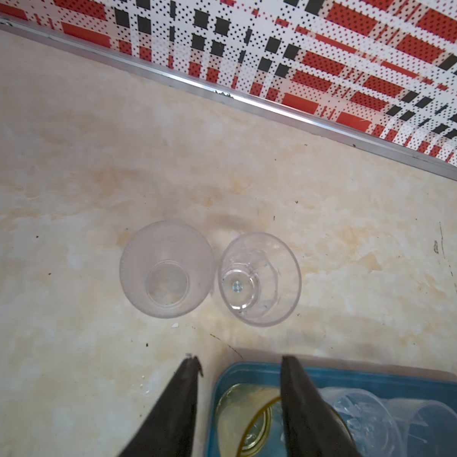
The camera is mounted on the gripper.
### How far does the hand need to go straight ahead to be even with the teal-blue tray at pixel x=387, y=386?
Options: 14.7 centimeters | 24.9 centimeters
14.7 centimeters

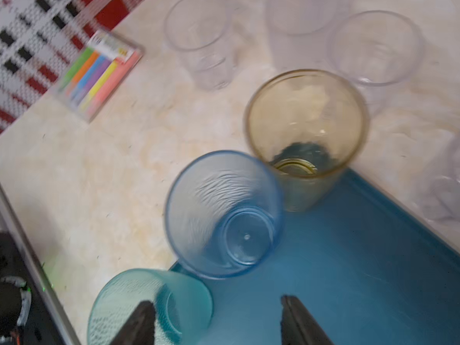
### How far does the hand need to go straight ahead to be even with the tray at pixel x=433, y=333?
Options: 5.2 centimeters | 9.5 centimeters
9.5 centimeters

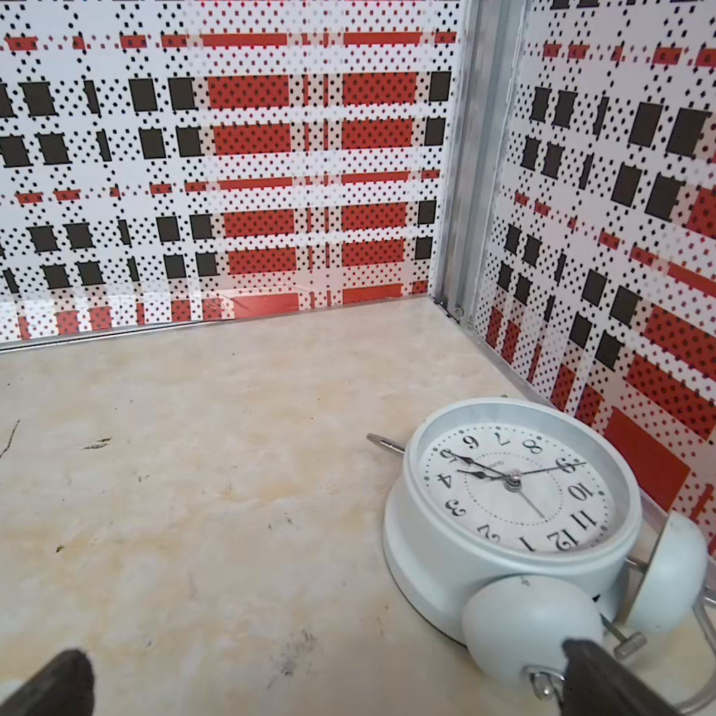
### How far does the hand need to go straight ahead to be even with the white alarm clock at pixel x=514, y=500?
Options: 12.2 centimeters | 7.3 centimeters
12.2 centimeters

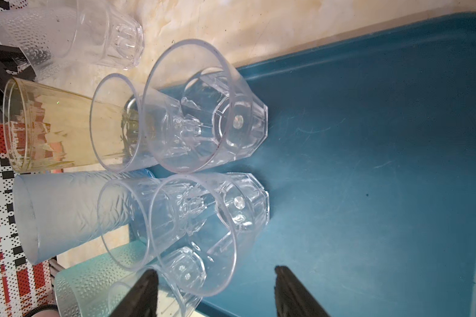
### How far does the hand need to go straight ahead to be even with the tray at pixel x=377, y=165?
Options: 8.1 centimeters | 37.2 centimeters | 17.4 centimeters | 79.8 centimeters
8.1 centimeters

